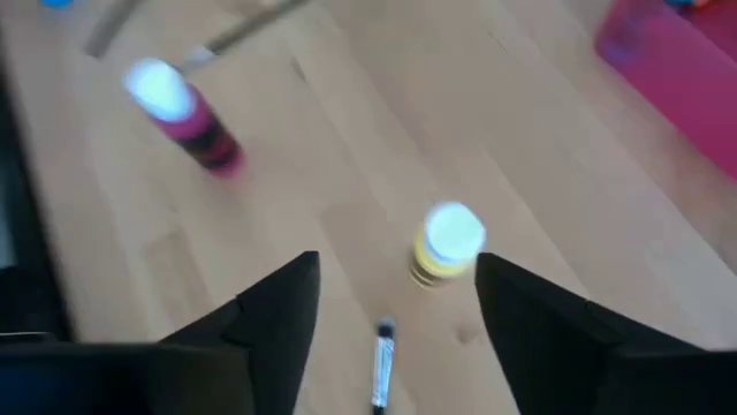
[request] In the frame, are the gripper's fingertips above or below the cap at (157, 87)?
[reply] below
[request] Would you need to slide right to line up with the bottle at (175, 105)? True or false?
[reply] false
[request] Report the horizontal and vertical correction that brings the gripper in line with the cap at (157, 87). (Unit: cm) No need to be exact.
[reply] left 13 cm, up 4 cm
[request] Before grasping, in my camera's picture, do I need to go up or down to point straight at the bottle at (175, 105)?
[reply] up
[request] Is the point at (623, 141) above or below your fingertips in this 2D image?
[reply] above
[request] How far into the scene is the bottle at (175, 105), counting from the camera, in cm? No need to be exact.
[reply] 21 cm
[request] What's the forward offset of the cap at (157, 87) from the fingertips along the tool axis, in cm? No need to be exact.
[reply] 12 cm
